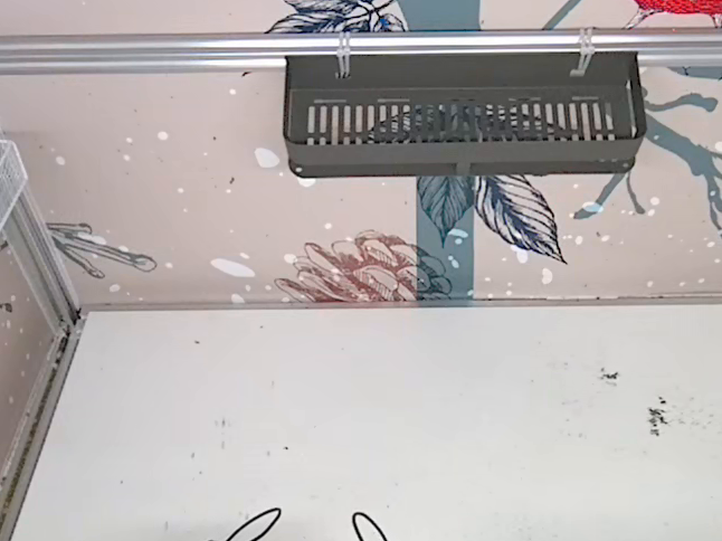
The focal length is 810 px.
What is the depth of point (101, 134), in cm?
107.8
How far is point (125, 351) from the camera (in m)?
1.23
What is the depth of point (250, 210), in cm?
117.7
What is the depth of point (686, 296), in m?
1.30
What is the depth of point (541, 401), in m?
1.12
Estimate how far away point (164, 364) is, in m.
1.19
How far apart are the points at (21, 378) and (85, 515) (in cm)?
31.1
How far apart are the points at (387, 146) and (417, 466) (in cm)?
43.0
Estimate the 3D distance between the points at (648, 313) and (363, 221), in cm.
46.6
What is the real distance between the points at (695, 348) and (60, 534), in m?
0.91
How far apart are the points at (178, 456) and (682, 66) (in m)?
0.82
